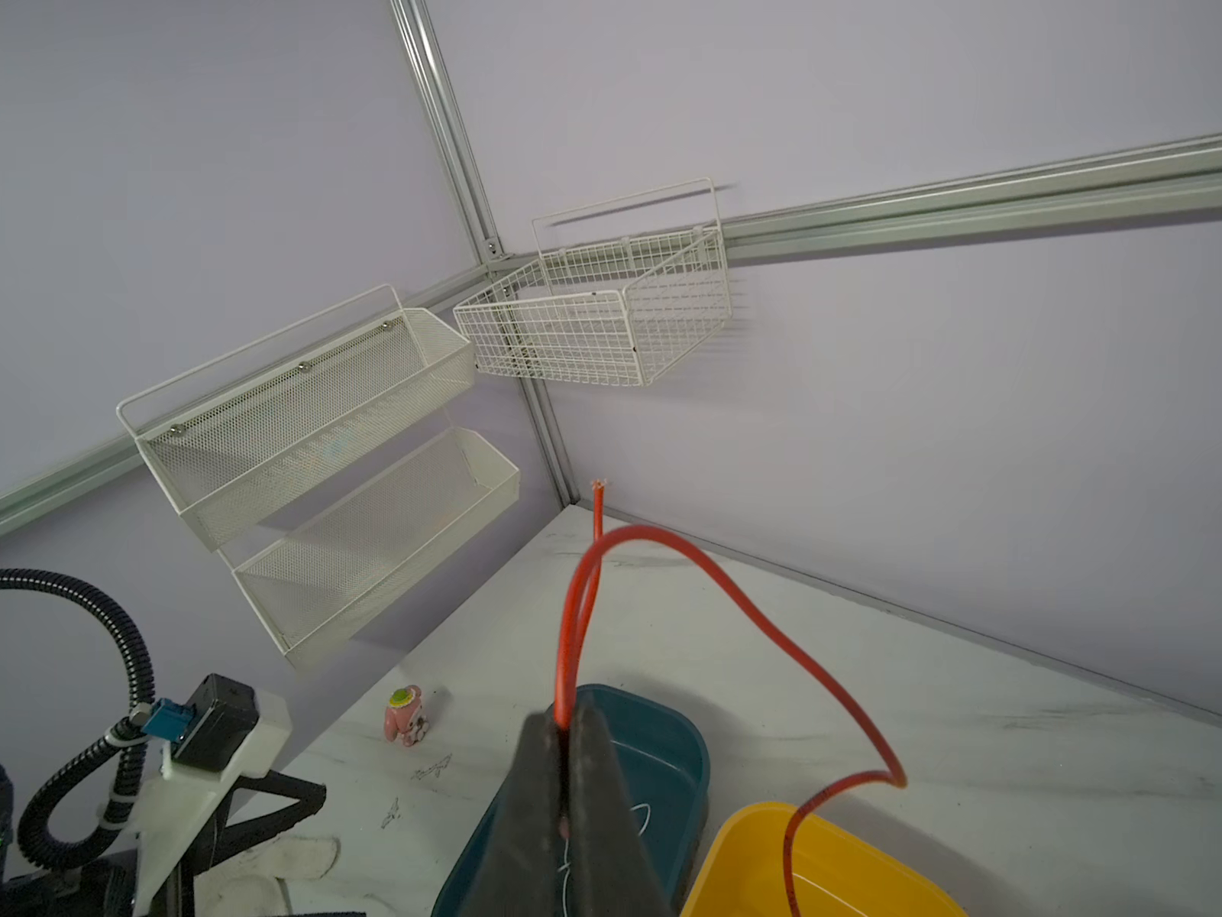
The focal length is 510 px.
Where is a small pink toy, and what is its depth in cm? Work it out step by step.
Location: (407, 720)
Edges: (406, 688), (406, 746)
Size in pixels = 746 - 688 = 58 px
Real size: about 6.4 cm
Depth = focal length * real size / size in pixels = 510 * 6.4 / 58 = 56.3 cm
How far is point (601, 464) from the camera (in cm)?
85.0
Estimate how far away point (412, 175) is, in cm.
68.2
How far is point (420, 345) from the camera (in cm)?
68.2
